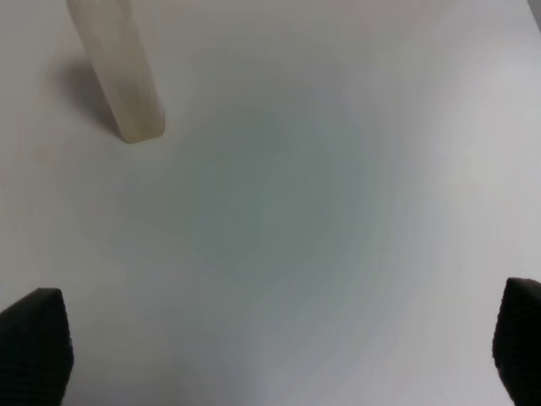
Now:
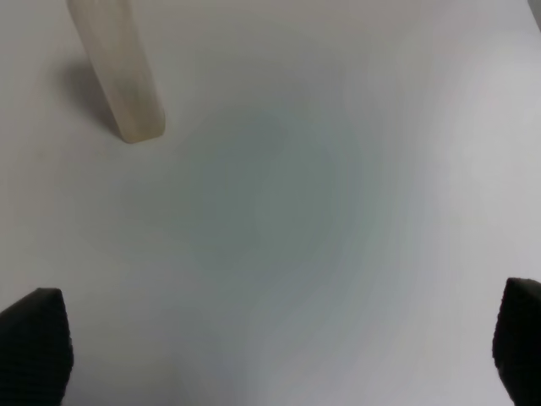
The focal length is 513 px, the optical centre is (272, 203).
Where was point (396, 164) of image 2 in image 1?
[396, 164]
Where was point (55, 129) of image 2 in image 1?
[55, 129]
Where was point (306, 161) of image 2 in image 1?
[306, 161]
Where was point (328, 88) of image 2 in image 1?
[328, 88]
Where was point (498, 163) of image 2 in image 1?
[498, 163]
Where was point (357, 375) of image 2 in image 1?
[357, 375]
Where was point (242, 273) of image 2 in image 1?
[241, 273]
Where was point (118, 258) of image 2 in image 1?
[118, 258]
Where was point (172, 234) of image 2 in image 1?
[171, 234]
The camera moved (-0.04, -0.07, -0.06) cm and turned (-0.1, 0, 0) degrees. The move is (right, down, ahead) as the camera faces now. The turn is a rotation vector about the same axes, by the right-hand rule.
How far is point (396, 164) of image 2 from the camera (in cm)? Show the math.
In image 1: (396, 164)
Lens distortion: small
Corrected for the turn = (396, 164) rotated by (0.1, 0, 0) degrees = (396, 163)
Shift in y = 163 − 164 = -1 px, too small to triangulate
Estimated depth ≈ 45.3 cm
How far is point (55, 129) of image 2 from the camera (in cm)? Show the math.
In image 1: (55, 129)
Lens distortion: small
Corrected for the turn = (55, 129) rotated by (0.1, 0, 0) degrees = (55, 128)
Shift in y = 128 − 129 = -1 px, too small to triangulate
Estimated depth ≈ 47.1 cm
